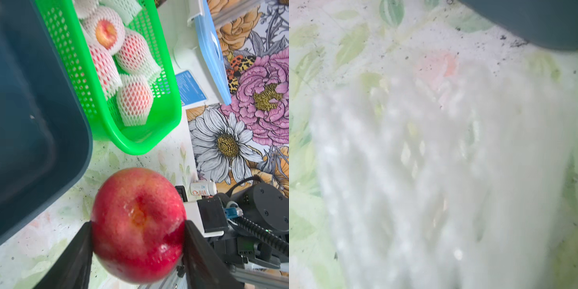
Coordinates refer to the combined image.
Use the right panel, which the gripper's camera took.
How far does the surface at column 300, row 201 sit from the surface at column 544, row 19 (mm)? around 167 millimetres
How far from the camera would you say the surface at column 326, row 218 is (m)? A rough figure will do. around 0.15 metres
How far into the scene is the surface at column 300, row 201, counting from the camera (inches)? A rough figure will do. around 6 inches
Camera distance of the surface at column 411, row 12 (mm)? around 188 millimetres
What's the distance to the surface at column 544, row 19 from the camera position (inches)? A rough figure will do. around 5 inches
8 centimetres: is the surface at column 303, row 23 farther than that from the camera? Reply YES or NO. YES
